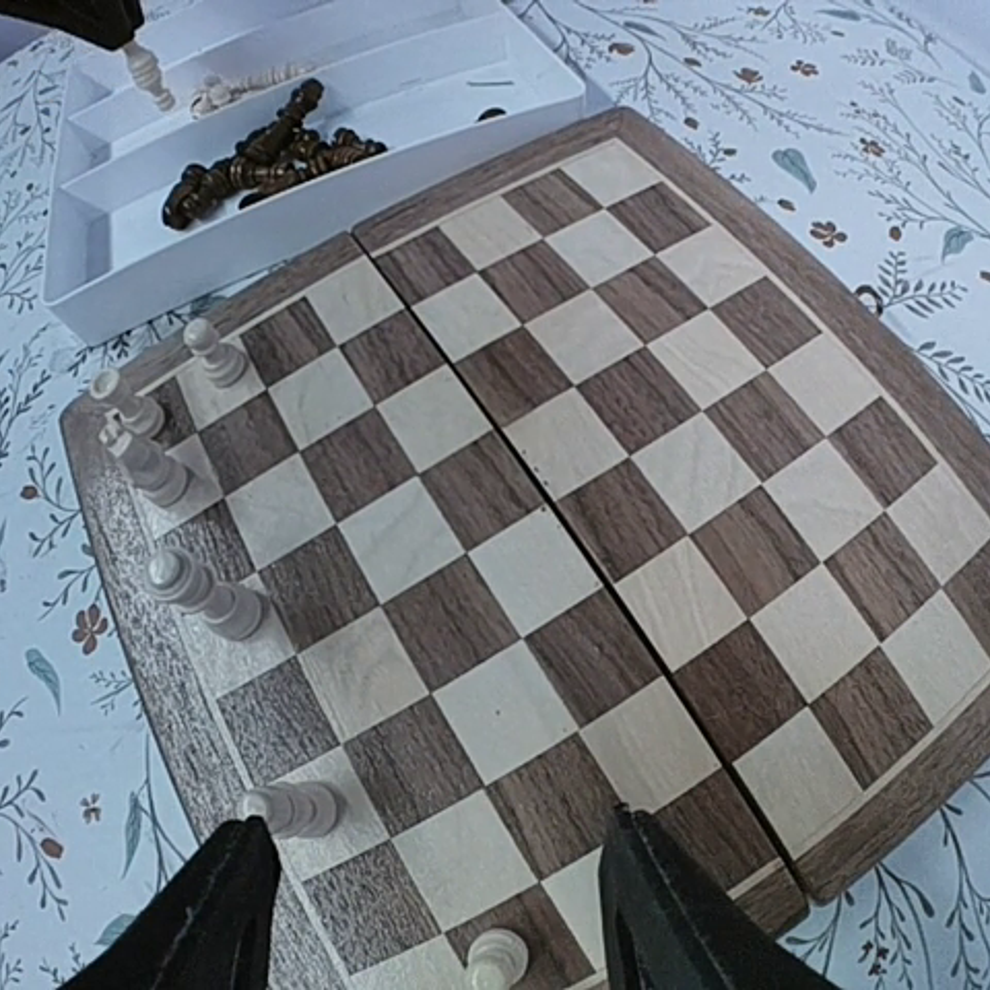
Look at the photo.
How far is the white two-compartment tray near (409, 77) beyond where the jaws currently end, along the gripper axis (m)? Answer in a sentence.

Depth-wise, along the approach, the white two-compartment tray near (409, 77) lies in front of the fingers by 0.342 meters.

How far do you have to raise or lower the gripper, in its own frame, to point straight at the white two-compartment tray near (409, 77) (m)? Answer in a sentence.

The up/down offset of the white two-compartment tray near (409, 77) from the tool axis, in the tool frame, is 0.147 meters up.

